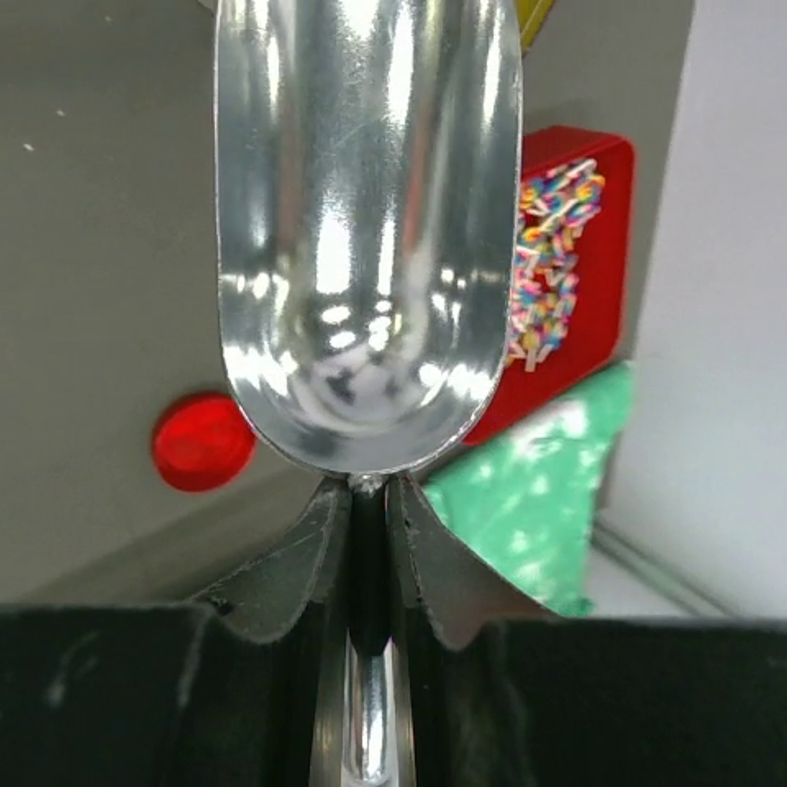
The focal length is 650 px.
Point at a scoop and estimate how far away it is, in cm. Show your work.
Pixel: (368, 113)
Endpoints: (218, 238), (514, 238)
Apparent span = 514 - 218 = 296 px
Actual span ~ 5.8 cm
Depth = focal length * actual span / apparent span = 650 * 5.8 / 296 = 12.7 cm
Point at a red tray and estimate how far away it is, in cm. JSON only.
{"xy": [594, 332], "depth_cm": 54.8}
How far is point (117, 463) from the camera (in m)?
0.373
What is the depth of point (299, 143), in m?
0.121
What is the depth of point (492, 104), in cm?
11.9
